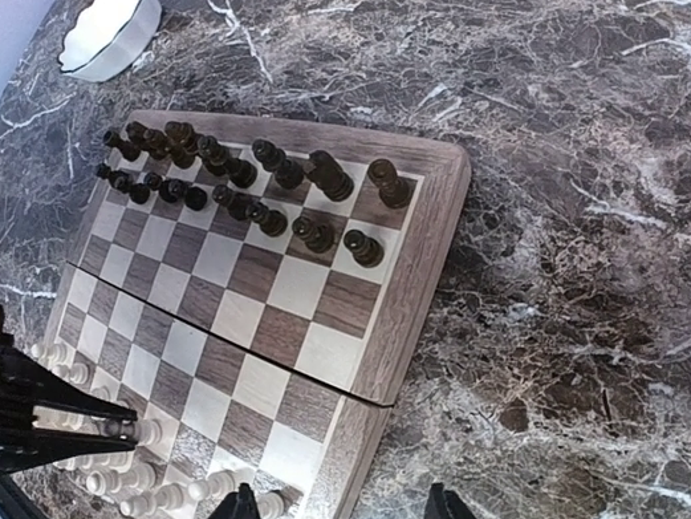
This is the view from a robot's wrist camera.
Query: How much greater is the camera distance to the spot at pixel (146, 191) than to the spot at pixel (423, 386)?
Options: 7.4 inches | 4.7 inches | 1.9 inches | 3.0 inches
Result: 3.0 inches
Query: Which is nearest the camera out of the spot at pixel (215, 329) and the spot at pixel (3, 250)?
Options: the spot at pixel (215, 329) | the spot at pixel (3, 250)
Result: the spot at pixel (215, 329)
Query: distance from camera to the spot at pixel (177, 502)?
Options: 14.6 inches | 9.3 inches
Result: 9.3 inches
